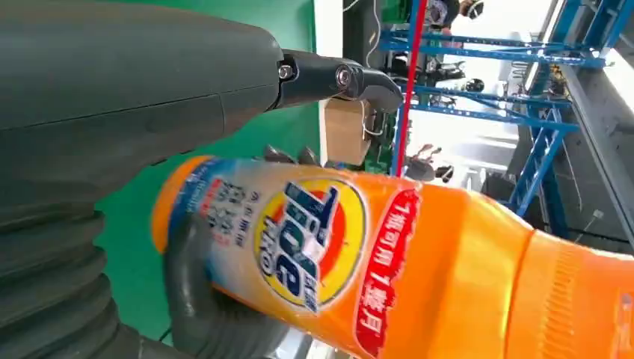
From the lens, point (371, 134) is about 1020mm away.
